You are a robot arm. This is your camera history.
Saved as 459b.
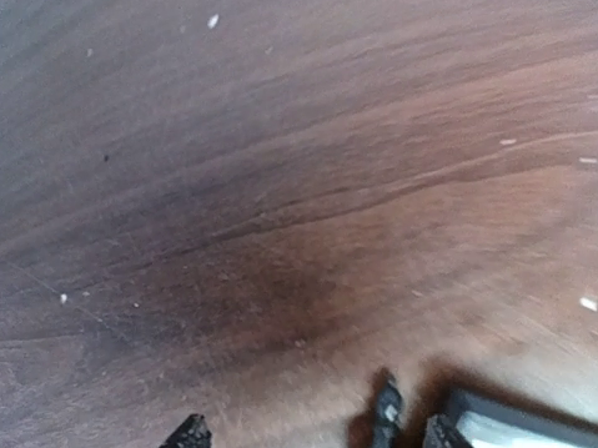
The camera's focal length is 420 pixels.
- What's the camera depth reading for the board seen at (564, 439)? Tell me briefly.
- The board seen at (564, 439) sits 11.0 centimeters from the camera.
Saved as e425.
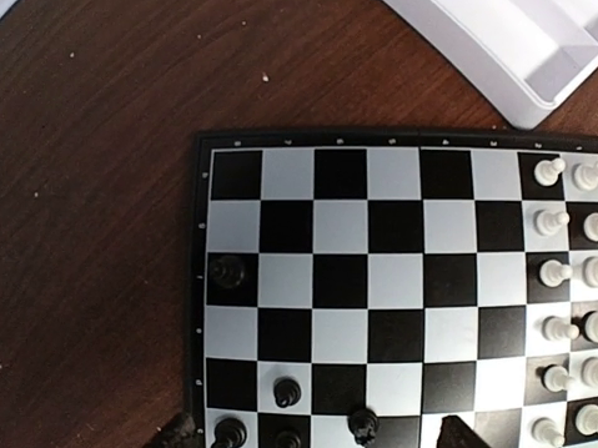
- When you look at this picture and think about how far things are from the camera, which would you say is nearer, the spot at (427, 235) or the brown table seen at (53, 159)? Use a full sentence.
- Comparing the spot at (427, 235) with the brown table seen at (53, 159), the nearer to the camera is the spot at (427, 235).
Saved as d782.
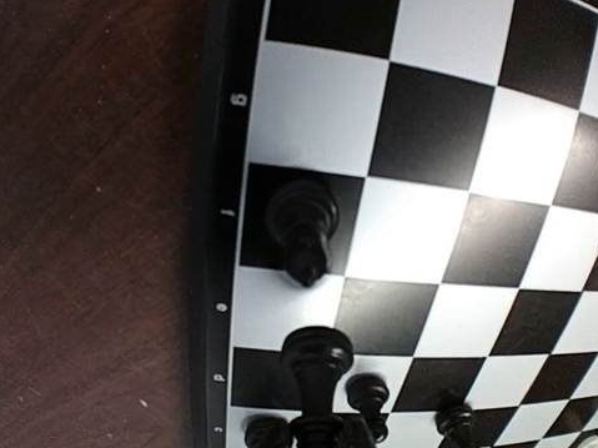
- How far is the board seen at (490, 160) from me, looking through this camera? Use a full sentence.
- From where the picture was taken, the board seen at (490, 160) is about 11.1 centimeters away.
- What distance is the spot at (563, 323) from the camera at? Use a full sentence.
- Seen from the camera, the spot at (563, 323) lies at a depth of 14.1 centimeters.
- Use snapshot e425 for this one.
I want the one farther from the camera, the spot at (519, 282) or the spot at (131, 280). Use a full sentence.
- Given the spot at (519, 282) and the spot at (131, 280), the farther one from the lens is the spot at (131, 280).
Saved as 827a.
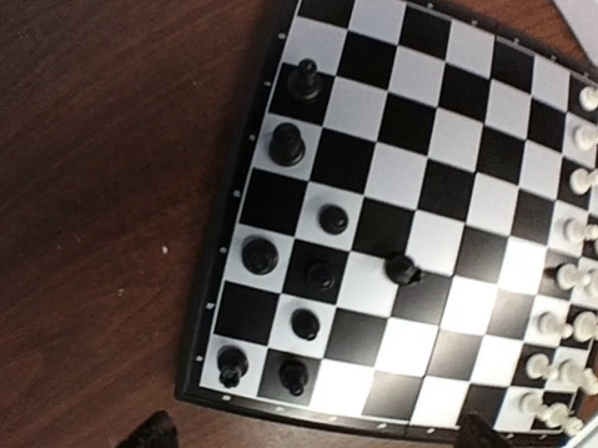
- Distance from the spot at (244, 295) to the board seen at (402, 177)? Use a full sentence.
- The estimated distance from the spot at (244, 295) to the board seen at (402, 177) is 11.0 centimeters.
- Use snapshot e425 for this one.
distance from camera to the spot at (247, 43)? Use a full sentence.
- The spot at (247, 43) has a depth from the camera of 28.7 centimeters.
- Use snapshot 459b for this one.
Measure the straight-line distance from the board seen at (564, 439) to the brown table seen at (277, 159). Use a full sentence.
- The board seen at (564, 439) and the brown table seen at (277, 159) are 14.0 centimeters apart.
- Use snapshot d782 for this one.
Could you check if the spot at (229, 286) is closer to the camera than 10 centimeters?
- no
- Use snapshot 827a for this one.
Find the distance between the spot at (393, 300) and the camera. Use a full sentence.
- The distance from the camera to the spot at (393, 300) is 23.2 centimeters.
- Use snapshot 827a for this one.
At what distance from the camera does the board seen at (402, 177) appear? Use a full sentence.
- Measured from the camera, the board seen at (402, 177) is 23.2 centimeters away.
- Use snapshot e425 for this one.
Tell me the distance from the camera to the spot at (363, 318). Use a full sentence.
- Looking through the camera, the spot at (363, 318) is about 23.2 centimeters away.
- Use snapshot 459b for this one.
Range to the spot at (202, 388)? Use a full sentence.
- The estimated depth of the spot at (202, 388) from the camera is 13.9 centimeters.
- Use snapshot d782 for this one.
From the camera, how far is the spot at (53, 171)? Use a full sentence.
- The photo places the spot at (53, 171) at a depth of 12.3 centimeters.
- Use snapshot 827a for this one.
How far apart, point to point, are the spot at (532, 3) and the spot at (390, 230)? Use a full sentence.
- The Euclidean distance from the spot at (532, 3) to the spot at (390, 230) measures 21.6 centimeters.
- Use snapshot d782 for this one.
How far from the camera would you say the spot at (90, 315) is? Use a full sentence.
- The spot at (90, 315) appears at a camera distance of 14.8 centimeters.
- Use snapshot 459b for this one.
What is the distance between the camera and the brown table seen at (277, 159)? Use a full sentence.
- Judging by eye, the brown table seen at (277, 159) is 14.3 centimeters from the camera.
